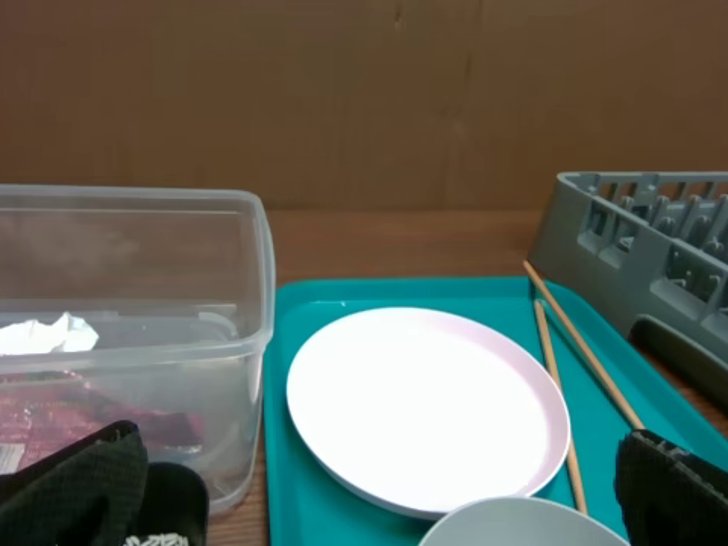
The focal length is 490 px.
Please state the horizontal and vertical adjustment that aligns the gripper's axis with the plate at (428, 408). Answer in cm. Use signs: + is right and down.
[3, 16]
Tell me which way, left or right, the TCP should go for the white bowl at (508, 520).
right
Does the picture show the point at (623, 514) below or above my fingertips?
below
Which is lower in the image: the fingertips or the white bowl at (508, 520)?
the white bowl at (508, 520)
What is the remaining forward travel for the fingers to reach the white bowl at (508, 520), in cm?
8
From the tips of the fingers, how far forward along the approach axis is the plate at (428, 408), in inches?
7
